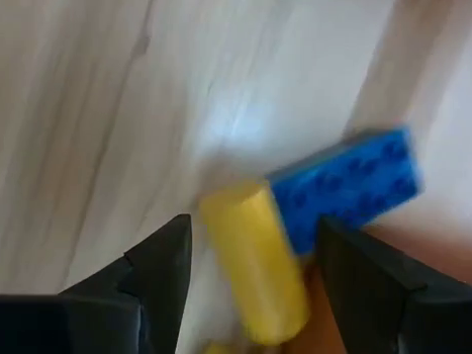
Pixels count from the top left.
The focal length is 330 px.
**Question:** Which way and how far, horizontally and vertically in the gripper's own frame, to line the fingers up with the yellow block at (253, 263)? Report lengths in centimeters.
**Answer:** 0.3 cm to the right, then 2.1 cm down

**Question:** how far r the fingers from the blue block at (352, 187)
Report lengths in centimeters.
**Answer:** 5.3 cm

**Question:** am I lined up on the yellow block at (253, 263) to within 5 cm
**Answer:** yep

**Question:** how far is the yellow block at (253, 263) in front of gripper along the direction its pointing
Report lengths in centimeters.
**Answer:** 1.0 cm

